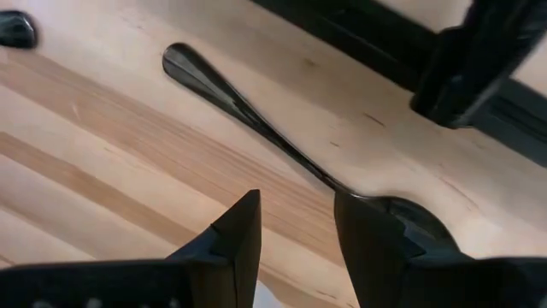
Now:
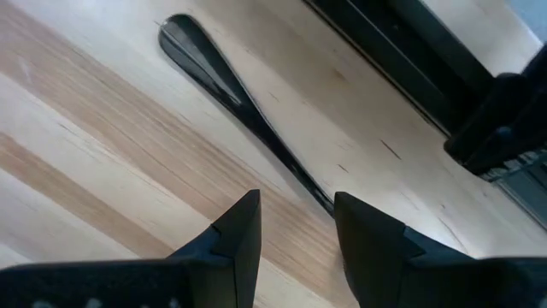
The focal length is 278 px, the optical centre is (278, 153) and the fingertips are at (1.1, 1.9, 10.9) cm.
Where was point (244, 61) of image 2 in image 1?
[232, 68]
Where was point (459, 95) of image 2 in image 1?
[413, 57]
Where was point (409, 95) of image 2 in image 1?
[373, 66]
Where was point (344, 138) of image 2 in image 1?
[330, 117]
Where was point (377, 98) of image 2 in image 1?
[350, 76]
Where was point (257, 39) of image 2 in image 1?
[239, 49]
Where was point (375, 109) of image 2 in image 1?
[351, 85]
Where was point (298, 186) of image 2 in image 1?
[299, 167]
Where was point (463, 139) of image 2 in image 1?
[423, 96]
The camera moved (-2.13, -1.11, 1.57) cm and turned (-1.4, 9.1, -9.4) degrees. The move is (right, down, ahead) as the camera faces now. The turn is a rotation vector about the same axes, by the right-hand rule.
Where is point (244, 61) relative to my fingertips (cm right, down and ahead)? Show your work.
Same point in image 1: (232, 68)
Lens distortion: small
Corrected for the turn = (232, 68) rotated by (1.4, -9.1, 9.4) degrees = (201, 47)
Parallax in x = 201 - 244 = -43 px
Pixels from centre = 201 - 278 = -77 px
Depth = (focal length * move right - pixels from centre * move ahead) / parallax = (278 * (-2.13) - (-77) * 1.57) / (-43) = (-592.14 - (-120.89)) / (-43) = -471.25 / (-43) = 11.0 cm
Right of the camera = (x - centre x) * depth / focal length = (244 - 278) * 11.0 / 278 = -1.3 cm
Down from the camera = (y - centre y) * depth / focal length = (61 - 153) * 11.0 / 278 = -3.6 cm
From the fingertips = (right, down, depth) - fingertips = (-1.3, -3.6, 11.0) - (1.1, 1.9, 10.9) = (-2.4, -5.5, 0.1) cm
Would closing now pinch that exact spot? no
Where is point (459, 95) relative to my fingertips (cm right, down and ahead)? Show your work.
Same point in image 1: (413, 57)
Lens distortion: small
Corrected for the turn = (413, 57) rotated by (1.4, -9.1, 9.4) degrees = (376, 74)
Parallax in x = 376 - 459 = -83 px
Pixels from centre = 376 - 278 = 98 px
Depth = (focal length * move right - pixels from centre * move ahead) / parallax = (278 * (-2.13) - 98 * 1.57) / (-83) = (-592.14 - 153.86) / (-83) = -746 / (-83) = 9.0 cm
Right of the camera = (x - centre x) * depth / focal length = (459 - 278) * 9.0 / 278 = 5.9 cm
Down from the camera = (y - centre y) * depth / focal length = (95 - 153) * 9.0 / 278 = -1.9 cm
From the fingertips = (right, down, depth) - fingertips = (5.9, -1.9, 9.0) - (1.1, 1.9, 10.9) = (4.8, -3.8, -1.9) cm
Would closing now pinch that exact spot? no
